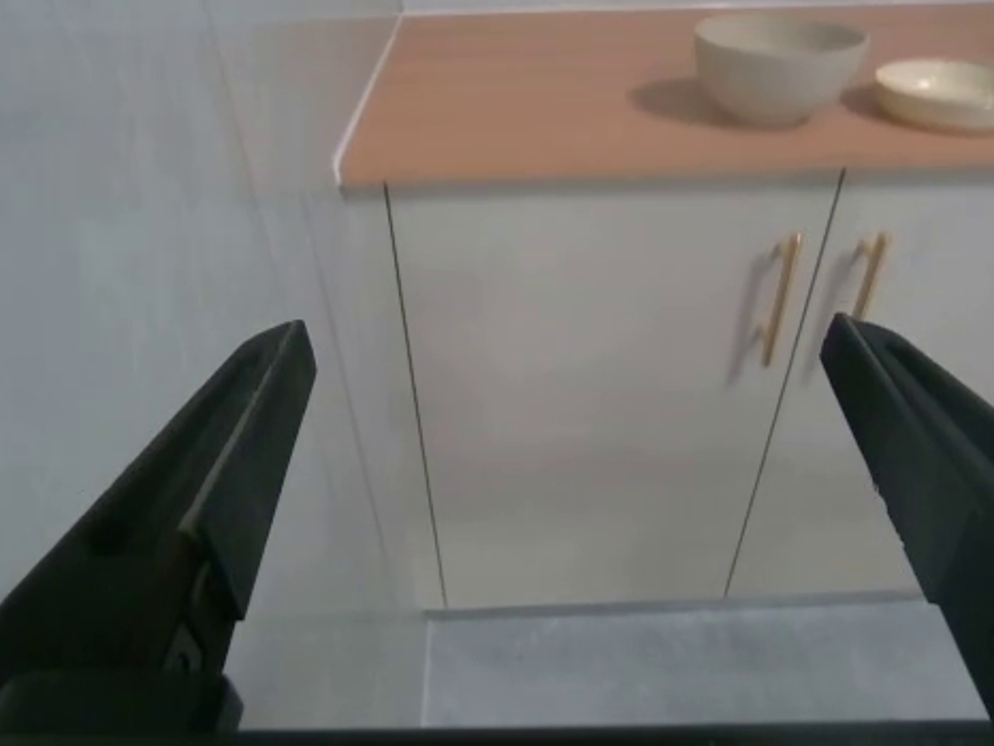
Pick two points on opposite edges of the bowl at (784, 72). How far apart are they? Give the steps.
True span ≈ 12.1 cm
Edge pixels: (696, 57), (845, 83)
Span in pixels = √((845 − 696)² + (83 − 57)²) = 151 px
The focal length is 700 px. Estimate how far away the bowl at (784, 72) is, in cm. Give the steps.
Distance = focal length × true span / span in pixels = 700 × 12.1 / 151 = 56.1 cm
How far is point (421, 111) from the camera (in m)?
0.630
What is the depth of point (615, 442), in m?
0.763
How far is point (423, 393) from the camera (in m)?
0.695
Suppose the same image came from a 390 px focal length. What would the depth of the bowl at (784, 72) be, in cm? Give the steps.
Distance = focal length × true span / span in pixels = 390 × 12.1 / 151 = 31.3 cm
